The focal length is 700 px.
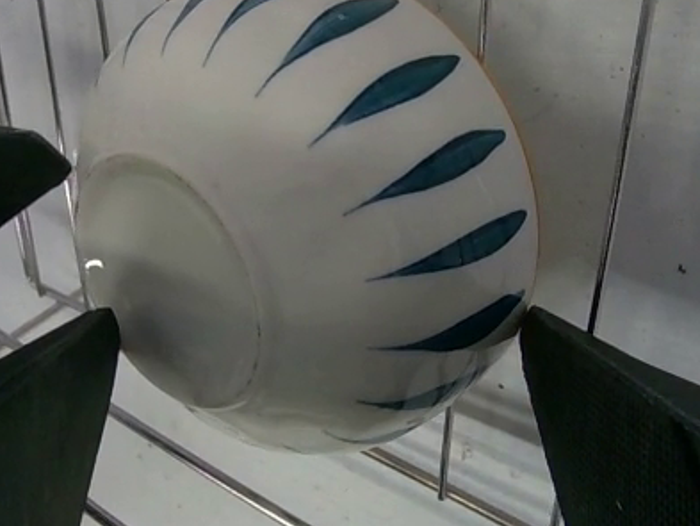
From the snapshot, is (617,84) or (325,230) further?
(617,84)

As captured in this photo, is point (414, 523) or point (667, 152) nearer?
point (667, 152)

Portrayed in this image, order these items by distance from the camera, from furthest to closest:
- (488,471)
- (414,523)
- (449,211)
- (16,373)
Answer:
1. (414,523)
2. (488,471)
3. (449,211)
4. (16,373)

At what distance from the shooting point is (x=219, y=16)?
0.405 feet

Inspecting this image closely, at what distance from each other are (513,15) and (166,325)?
0.10 meters

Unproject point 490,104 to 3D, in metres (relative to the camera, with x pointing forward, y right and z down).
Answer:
(0.133, 0.027, -0.030)

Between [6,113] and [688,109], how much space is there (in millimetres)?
265

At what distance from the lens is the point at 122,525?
1.231 feet

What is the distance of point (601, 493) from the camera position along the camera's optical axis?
10.8cm

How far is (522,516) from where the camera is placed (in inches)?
8.37

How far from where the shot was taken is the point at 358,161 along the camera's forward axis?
11.5cm

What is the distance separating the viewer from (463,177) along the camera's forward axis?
12.2 centimetres

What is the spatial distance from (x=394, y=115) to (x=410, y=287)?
1.16 inches

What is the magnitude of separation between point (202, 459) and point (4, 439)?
0.22 m

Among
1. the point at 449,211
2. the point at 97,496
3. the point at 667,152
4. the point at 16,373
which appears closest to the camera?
the point at 16,373

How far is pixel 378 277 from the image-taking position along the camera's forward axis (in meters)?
0.12

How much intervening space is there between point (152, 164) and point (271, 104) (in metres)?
0.02

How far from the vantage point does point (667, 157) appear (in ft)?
0.49

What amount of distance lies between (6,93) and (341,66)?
230 mm

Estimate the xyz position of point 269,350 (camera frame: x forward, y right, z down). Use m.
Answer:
(0.125, -0.014, 0.015)

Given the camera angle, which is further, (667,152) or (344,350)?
(667,152)

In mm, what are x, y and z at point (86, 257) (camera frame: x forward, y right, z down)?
(146, -56, -1)

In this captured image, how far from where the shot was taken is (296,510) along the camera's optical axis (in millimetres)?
280
